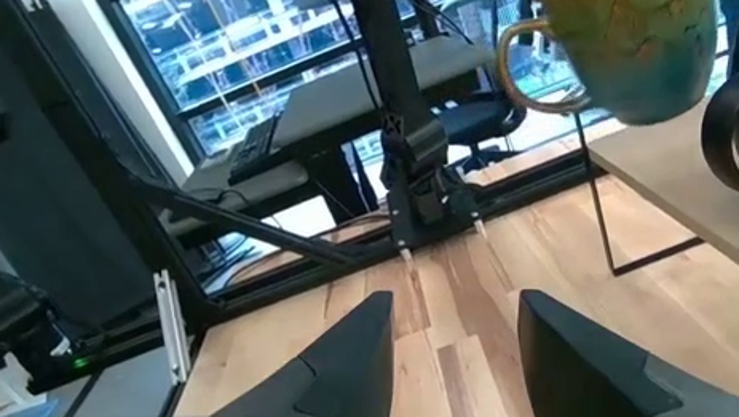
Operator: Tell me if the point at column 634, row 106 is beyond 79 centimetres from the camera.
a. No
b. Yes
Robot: a
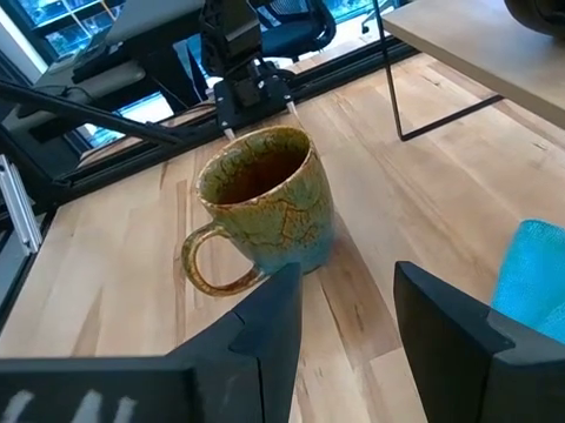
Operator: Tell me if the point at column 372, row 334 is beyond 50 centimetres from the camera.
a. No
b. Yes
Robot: a
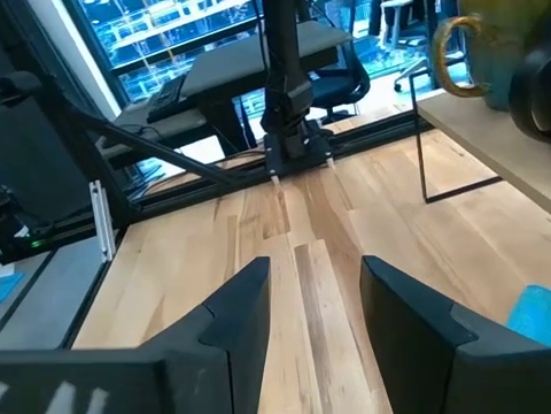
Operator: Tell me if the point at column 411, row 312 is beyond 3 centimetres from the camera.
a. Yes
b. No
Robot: a
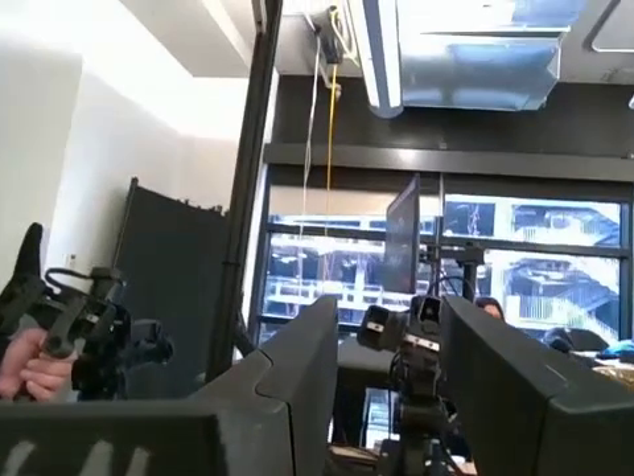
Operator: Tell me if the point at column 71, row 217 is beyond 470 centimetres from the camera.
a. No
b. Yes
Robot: a
